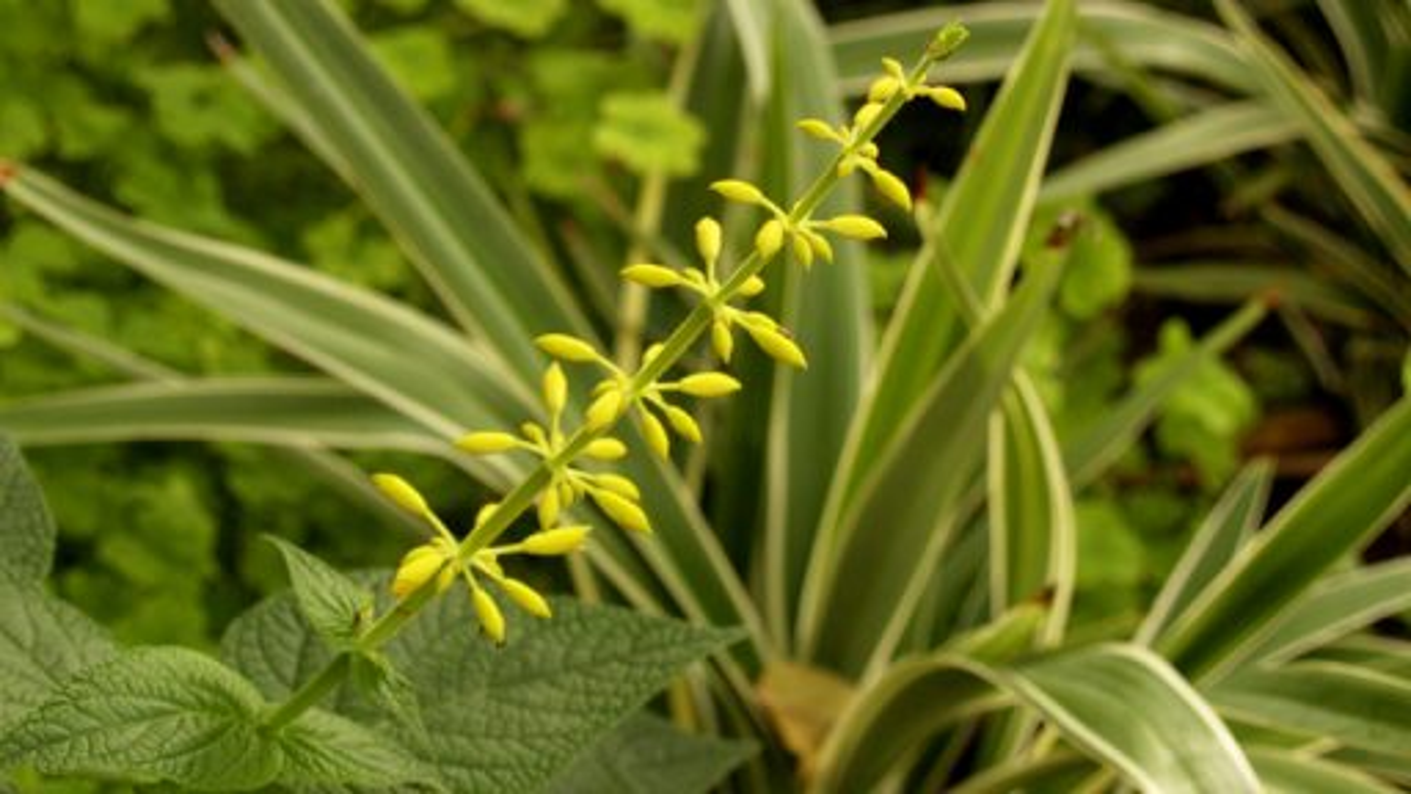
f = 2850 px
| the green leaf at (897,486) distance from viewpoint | 960 millimetres |
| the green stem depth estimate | 597 millimetres |
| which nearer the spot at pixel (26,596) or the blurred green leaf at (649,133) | the spot at pixel (26,596) |
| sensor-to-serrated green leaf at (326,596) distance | 641 millimetres |
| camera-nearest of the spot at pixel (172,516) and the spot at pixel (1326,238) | the spot at pixel (172,516) |
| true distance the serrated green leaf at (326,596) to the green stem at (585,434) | 83 millimetres |
